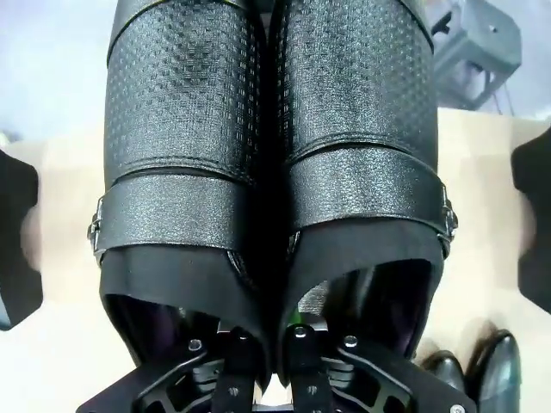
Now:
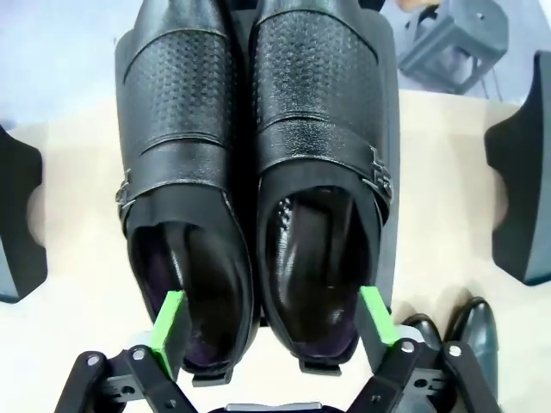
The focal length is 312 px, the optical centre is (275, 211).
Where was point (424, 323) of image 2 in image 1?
[446, 360]
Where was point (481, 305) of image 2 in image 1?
[507, 339]
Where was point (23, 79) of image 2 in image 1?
[31, 93]
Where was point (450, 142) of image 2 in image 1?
[476, 163]
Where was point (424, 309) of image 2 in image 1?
[446, 345]
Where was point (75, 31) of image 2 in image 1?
[83, 45]
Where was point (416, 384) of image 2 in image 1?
out of view
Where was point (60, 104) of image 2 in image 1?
[68, 119]
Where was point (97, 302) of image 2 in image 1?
[94, 333]
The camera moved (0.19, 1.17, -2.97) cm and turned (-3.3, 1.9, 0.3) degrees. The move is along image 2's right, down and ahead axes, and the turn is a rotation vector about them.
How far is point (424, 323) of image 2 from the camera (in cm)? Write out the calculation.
Match in image 1: (446, 360)
Lens distortion: too large to triangulate
Estimated depth ~ 28.5 cm
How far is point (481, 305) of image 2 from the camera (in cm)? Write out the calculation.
Match in image 1: (507, 339)
Lens distortion: too large to triangulate
Estimated depth ~ 28.3 cm
